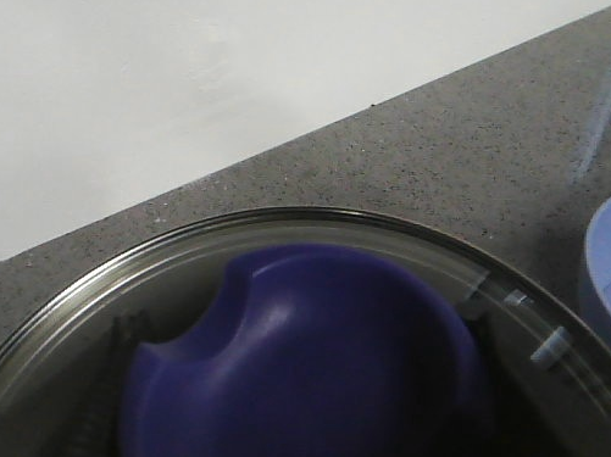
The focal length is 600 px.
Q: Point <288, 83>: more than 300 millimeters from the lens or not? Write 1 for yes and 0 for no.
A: 1
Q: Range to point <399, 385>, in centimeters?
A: 10.0 centimeters.
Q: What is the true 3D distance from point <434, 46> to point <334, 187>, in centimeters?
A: 16.3 centimeters.
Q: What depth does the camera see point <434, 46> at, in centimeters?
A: 48.8 centimeters.
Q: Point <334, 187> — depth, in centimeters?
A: 42.1 centimeters.
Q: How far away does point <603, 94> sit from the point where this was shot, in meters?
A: 0.502 meters.
